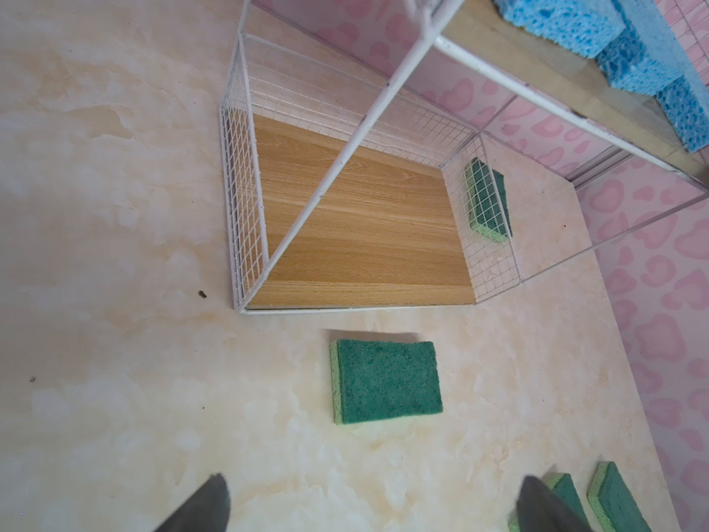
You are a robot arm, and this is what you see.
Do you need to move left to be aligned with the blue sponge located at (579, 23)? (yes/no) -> no
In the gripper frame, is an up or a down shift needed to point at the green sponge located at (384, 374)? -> It's down in the gripper's frame.
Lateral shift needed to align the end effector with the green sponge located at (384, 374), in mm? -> Around 11 millimeters to the right.
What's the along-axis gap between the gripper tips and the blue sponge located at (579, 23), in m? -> Something like 0.090 meters.
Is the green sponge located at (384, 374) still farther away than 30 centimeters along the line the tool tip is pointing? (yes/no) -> no
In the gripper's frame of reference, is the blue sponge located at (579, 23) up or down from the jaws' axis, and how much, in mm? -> It's 117 millimeters up.
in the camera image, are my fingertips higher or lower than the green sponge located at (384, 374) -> The fingertips are lower in the camera image.
